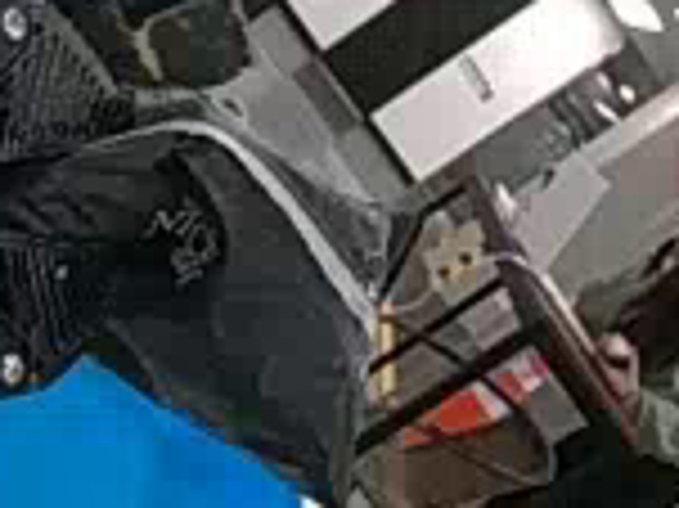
Where along the depth axis is the spot at pixel 676,460, counting from the camera?
1.91 m.
I want to know how far the spot at pixel 591,505 is from the camera.
1.93 m.
What is the depth value of the spot at pixel 663,177?
5.61 m.
Depth reading at the spot at pixel 478,92?
7.03 m.
Guess how far the spot at pixel 20,429 is from the lens.
0.55 m.
How far from the camera would you say the spot at pixel 663,393 is?
1.99 m.
How far does the spot at pixel 451,505 lie from the point of view of this shot?
2.17 m.
